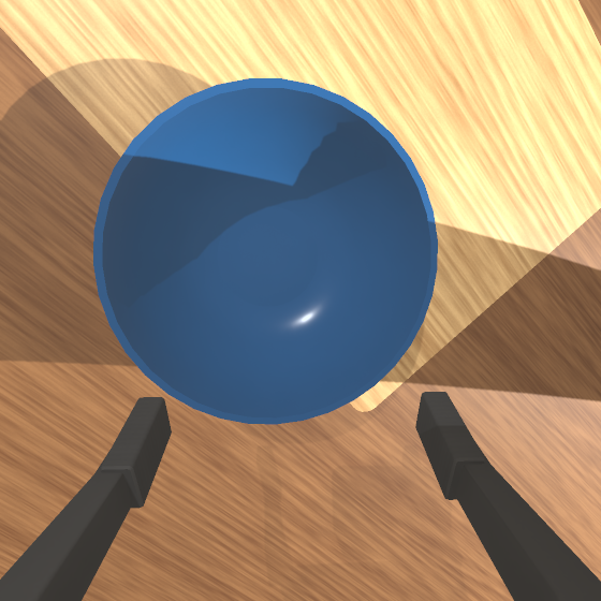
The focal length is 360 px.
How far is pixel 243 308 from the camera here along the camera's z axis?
0.191m

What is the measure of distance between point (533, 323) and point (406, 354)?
0.085m

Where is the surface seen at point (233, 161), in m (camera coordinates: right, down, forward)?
(-0.030, -0.063, 0.166)

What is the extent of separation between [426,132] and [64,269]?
0.647ft

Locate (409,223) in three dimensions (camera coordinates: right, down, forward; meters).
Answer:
(0.047, -0.033, 0.159)

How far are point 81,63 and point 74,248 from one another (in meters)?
0.083

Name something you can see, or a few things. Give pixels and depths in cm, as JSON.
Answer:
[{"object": "bowl", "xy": [265, 251], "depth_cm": 18.8}]

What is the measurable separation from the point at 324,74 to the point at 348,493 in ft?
0.780

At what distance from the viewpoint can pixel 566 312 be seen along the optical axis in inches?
9.03

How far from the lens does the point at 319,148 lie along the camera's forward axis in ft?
0.532

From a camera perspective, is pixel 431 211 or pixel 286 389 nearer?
pixel 431 211

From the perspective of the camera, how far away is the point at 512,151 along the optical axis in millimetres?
204

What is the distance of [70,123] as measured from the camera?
16.7 cm

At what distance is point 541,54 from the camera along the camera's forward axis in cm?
19.6

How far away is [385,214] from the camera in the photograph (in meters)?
0.168

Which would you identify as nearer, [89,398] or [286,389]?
[286,389]

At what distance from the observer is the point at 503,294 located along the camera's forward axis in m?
0.220
